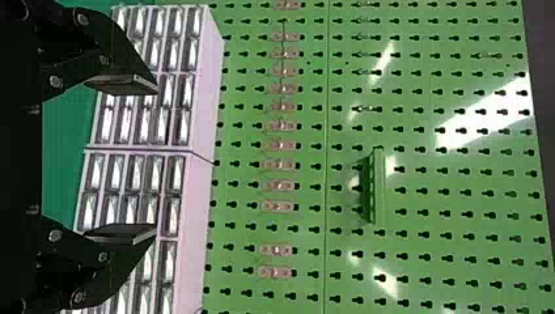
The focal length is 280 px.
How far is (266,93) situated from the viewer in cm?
73.2

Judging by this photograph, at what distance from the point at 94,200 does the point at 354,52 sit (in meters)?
0.69

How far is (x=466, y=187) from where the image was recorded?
0.65 meters

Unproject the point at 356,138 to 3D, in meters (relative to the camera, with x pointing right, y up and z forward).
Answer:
(0.191, 0.053, 0.694)

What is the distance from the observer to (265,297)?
0.64m

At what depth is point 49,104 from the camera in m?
0.49

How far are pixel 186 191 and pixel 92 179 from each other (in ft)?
0.63

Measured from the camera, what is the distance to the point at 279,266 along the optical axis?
0.65 m

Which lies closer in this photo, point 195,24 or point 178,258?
point 178,258

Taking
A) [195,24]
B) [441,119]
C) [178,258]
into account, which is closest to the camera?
[178,258]

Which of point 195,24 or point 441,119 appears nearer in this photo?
point 195,24

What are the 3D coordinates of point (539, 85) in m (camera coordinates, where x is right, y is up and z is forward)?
(0.711, 0.202, 0.762)

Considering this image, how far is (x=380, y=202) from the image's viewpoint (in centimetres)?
59.7

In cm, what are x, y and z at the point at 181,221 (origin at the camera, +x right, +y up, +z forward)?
(-18.4, -11.7, 53.2)

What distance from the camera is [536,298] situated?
604 millimetres

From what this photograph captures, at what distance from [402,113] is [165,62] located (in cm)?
56.4

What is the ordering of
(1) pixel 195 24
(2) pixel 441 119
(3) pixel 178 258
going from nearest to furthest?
(3) pixel 178 258
(1) pixel 195 24
(2) pixel 441 119

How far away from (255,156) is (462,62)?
576mm

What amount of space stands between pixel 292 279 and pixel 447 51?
68.5 cm

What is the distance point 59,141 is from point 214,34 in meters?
0.40

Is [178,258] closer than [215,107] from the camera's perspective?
Yes

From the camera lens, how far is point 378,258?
662mm

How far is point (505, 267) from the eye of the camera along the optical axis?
0.62m
